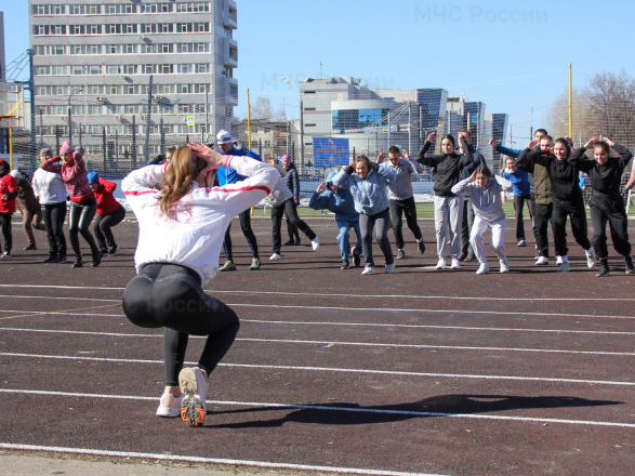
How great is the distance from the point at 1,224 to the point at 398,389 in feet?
41.9

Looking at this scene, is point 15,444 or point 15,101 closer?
point 15,444

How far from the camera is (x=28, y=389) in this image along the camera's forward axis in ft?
18.3

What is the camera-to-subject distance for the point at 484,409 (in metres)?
4.95

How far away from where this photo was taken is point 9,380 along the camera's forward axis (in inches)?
232

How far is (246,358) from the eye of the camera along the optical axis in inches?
256

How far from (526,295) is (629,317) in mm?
1859

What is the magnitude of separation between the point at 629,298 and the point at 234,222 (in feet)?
51.5

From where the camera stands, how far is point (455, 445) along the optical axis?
4.30 metres

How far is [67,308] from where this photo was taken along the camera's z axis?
30.6 ft

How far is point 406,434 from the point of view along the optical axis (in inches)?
177

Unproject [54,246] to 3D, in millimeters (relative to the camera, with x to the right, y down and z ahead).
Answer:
(-4709, 145, 14642)

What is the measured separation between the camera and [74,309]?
9.24 meters

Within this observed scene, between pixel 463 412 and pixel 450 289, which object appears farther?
pixel 450 289

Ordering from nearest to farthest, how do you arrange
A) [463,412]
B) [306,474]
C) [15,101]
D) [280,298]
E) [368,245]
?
[306,474] → [463,412] → [280,298] → [368,245] → [15,101]

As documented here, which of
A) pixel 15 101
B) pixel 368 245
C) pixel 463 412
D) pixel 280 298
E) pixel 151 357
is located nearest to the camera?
pixel 463 412

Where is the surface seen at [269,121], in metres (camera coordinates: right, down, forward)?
(-2.26, -5.54, 38.38)

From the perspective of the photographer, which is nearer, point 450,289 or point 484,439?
point 484,439

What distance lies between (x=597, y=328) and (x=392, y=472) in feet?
14.5

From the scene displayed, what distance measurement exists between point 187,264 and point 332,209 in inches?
337

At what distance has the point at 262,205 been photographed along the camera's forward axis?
33.0m

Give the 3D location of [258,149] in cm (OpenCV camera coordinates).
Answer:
(-256, -380, 3474)

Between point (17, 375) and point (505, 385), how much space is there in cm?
354
